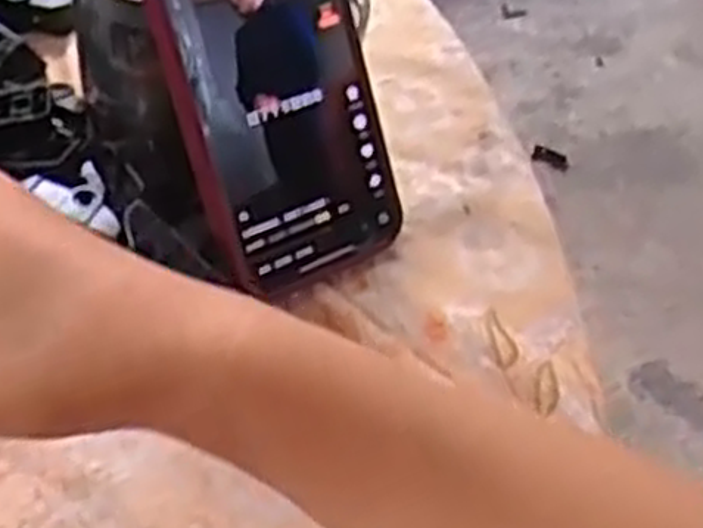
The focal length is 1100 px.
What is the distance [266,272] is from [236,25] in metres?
0.09

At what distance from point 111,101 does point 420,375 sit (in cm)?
21.3

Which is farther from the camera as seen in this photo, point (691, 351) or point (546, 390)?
point (691, 351)

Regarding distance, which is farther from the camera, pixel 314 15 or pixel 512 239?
pixel 512 239

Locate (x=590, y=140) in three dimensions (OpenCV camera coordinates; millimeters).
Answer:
(317, -164, 1478)

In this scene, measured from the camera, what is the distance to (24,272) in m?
0.26

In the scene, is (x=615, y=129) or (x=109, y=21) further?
(x=615, y=129)

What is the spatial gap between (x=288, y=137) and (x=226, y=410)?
15.3 cm

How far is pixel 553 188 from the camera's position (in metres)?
1.48

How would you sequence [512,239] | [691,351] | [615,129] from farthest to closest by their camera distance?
1. [615,129]
2. [691,351]
3. [512,239]

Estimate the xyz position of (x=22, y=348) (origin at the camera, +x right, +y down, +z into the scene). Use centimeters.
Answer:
(-7.8, 2.0, 25.9)

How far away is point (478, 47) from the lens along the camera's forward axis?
1652 mm

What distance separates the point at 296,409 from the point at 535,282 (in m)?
0.18

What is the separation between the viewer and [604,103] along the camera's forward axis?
148.9 cm

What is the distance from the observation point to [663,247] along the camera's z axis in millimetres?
1411

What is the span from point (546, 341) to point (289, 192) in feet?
0.36

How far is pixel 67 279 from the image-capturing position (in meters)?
0.26

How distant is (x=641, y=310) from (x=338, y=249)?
1.00 meters

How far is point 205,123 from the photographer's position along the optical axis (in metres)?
0.38

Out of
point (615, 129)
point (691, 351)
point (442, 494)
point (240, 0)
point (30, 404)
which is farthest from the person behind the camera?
point (615, 129)

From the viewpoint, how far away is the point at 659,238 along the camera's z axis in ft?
4.65

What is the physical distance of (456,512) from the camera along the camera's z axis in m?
0.29

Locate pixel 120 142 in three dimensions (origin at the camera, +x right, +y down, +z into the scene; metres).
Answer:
(-0.095, -0.050, 0.447)
